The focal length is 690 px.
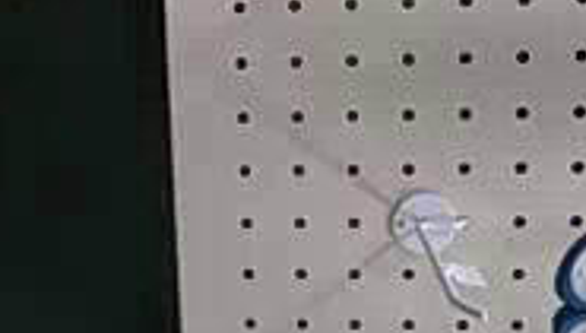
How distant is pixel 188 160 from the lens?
0.372 meters

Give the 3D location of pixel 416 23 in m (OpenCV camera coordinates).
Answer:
(0.063, -0.074, 0.352)

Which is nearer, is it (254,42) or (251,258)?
(254,42)

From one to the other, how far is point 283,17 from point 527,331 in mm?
214

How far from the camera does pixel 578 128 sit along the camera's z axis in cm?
36.1

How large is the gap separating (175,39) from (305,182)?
0.103 m

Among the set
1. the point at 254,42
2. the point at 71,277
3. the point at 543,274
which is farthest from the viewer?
the point at 71,277

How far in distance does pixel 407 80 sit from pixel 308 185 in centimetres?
7.6

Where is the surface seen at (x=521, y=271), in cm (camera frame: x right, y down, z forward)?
(12.0, 5.5, 38.0)

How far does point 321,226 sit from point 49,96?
0.169m

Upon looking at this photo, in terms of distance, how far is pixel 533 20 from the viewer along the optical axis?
35.0cm

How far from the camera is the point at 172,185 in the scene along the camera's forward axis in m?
0.389

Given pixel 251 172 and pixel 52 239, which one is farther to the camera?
pixel 52 239

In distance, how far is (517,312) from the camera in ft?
1.263

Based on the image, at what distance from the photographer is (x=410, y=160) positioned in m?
0.368

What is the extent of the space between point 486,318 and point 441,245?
4.8cm

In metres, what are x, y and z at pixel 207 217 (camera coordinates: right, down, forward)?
(-0.047, 0.027, 0.379)

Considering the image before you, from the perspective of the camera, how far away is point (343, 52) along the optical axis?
0.356 metres

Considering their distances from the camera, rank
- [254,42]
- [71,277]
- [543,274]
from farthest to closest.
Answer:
[71,277] → [543,274] → [254,42]

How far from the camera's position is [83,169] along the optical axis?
39.0 cm

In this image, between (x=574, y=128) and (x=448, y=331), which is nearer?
(x=574, y=128)

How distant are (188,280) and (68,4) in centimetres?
16.7

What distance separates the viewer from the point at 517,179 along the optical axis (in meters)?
0.368
